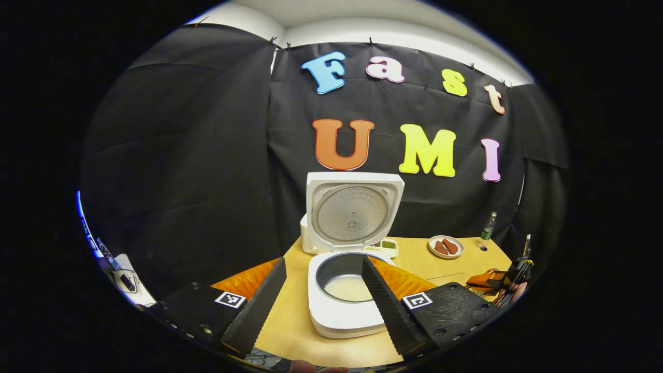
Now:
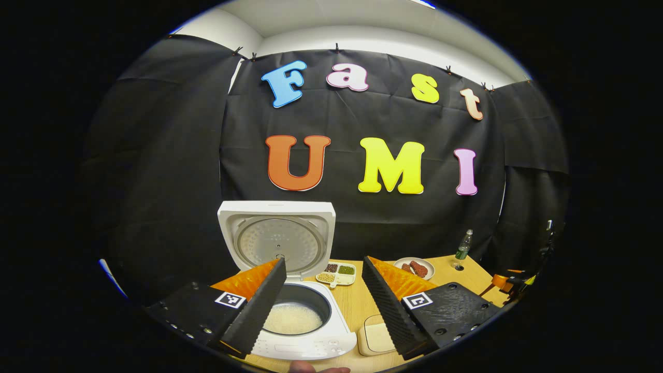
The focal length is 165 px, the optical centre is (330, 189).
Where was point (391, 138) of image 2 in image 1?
[427, 125]
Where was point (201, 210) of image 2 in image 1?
[248, 190]
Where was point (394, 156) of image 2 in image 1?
[430, 142]
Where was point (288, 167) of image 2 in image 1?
[335, 148]
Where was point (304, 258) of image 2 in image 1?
[372, 225]
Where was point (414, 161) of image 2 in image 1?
[447, 147]
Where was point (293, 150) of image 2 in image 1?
[340, 133]
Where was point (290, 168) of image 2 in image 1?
[337, 149]
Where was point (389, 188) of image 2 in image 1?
[426, 170]
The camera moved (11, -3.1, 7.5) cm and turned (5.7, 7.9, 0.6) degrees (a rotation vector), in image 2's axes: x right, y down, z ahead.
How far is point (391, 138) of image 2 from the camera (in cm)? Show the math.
Match in image 1: (427, 125)
Lens distortion: too large to triangulate
Depth by eye ≈ 70.9 cm
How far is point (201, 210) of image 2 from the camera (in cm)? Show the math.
Match in image 1: (248, 190)
Lens distortion: too large to triangulate
Depth by eye ≈ 60.1 cm
